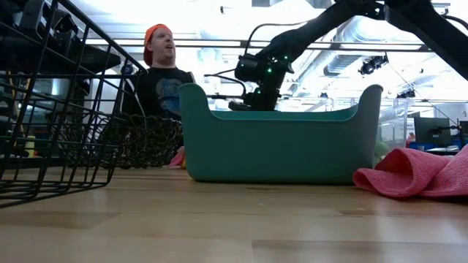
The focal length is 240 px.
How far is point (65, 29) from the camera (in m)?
0.411
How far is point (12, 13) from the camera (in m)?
0.378
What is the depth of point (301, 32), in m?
0.563
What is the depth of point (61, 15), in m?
0.390
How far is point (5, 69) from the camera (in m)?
0.374
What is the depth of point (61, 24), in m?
0.397
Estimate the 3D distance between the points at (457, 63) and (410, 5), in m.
0.132
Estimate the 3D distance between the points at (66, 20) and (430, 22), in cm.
64.3
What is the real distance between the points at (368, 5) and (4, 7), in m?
0.678
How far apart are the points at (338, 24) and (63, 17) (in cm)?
55.0
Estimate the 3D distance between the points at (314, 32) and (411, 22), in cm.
18.1
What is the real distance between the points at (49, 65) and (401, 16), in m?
0.625
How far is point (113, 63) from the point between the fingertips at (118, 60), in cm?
1.1
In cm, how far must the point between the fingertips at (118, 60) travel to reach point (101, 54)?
2.7
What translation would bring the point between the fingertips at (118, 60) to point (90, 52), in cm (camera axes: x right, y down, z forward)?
-3.7, -0.6, -2.0
